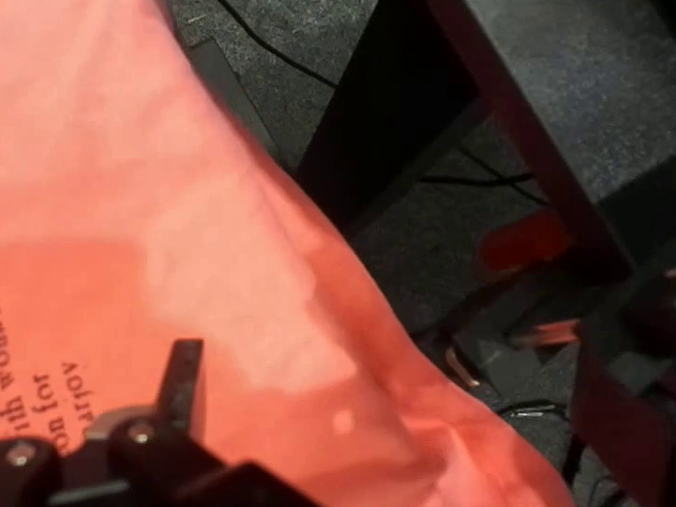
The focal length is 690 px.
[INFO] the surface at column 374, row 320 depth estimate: 22 cm.
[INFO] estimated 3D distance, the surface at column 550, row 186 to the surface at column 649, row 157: 2 cm.
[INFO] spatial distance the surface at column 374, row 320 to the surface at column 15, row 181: 12 cm.
